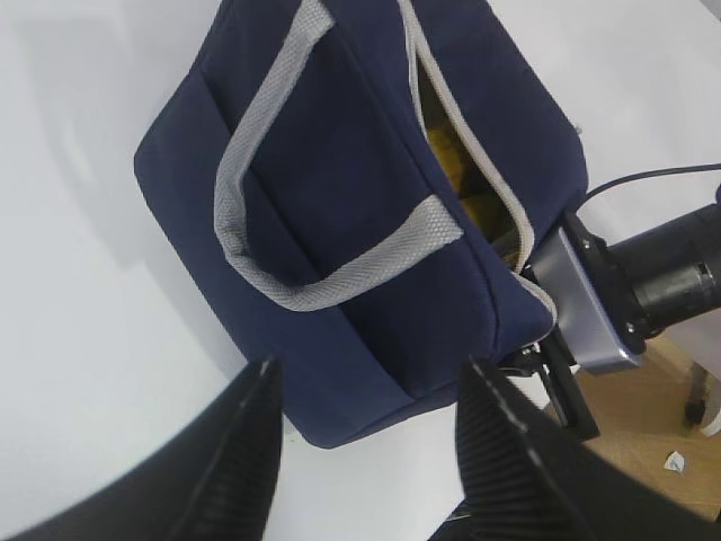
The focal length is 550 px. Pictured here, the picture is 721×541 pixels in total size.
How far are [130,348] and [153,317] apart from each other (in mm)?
24

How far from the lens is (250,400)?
0.314 feet

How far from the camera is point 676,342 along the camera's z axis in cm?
136.0

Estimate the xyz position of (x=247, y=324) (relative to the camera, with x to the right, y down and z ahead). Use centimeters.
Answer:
(-6.2, 3.9, 30.3)

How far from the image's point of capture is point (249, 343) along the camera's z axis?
0.311 meters

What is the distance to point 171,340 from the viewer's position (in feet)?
1.192

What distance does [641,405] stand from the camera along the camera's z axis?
1317 mm

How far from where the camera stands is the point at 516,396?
0.098 metres

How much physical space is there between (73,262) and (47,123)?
11.0cm

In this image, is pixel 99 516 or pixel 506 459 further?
pixel 506 459

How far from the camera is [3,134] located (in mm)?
387

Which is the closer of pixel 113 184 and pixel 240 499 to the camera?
pixel 240 499

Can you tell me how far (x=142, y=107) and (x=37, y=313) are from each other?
16.9cm

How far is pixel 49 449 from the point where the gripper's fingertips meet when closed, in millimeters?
285

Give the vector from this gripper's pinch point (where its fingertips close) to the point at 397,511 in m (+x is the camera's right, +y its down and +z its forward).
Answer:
(0.022, 0.139, 0.247)

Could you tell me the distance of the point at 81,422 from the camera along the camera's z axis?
333 mm

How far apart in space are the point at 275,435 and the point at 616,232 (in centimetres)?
48.8

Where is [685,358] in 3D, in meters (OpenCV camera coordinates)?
(0.817, 0.268, 1.406)

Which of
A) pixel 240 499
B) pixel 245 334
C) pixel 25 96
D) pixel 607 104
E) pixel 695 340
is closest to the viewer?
pixel 240 499

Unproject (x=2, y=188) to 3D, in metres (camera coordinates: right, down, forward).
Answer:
(-0.238, -0.042, 0.372)

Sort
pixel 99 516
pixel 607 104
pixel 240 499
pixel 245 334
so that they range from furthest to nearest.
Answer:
pixel 607 104 > pixel 245 334 > pixel 240 499 > pixel 99 516

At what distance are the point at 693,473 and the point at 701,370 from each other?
259 millimetres

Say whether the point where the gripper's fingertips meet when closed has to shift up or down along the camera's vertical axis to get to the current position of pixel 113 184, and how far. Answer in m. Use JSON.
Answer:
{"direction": "up", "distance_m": 0.080}

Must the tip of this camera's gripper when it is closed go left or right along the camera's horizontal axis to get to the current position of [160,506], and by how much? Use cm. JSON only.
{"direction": "left", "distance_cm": 2.6}

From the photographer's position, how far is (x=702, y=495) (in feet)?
4.205

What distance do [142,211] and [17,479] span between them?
0.588ft

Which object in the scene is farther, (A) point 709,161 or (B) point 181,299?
(A) point 709,161
